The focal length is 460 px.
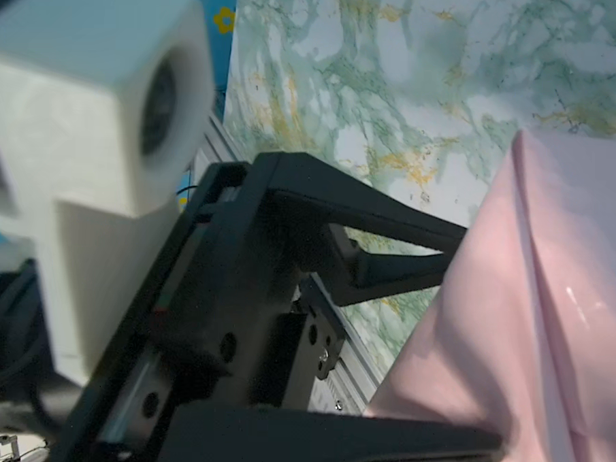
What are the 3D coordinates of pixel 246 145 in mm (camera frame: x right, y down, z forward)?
(-62, -94, 585)

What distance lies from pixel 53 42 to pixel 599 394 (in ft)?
0.361

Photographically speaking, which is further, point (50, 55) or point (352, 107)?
point (352, 107)

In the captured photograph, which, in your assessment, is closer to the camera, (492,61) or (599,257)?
(599,257)

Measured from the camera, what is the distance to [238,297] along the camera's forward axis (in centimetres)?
14.7

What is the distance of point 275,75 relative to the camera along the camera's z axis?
0.497m

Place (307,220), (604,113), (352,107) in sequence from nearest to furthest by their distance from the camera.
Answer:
1. (307,220)
2. (604,113)
3. (352,107)

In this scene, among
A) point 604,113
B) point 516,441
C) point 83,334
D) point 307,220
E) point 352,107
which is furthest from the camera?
point 352,107

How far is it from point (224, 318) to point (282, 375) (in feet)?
0.133

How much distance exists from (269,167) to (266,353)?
0.198 ft

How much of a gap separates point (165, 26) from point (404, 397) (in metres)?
0.112

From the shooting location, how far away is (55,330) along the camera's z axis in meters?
0.125

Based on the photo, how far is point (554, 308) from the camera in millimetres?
90

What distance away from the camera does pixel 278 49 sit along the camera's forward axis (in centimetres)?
48.2

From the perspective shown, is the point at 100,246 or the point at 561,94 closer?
the point at 100,246

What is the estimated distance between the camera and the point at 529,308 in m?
0.094

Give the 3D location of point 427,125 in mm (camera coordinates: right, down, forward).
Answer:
(82, -68, 305)

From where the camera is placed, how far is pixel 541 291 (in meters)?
0.093

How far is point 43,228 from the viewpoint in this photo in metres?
0.101

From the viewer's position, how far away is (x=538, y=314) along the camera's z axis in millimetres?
93

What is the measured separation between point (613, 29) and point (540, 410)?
0.586 ft

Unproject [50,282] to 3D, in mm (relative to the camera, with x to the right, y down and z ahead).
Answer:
(-48, 10, 113)

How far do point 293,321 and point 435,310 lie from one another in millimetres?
69
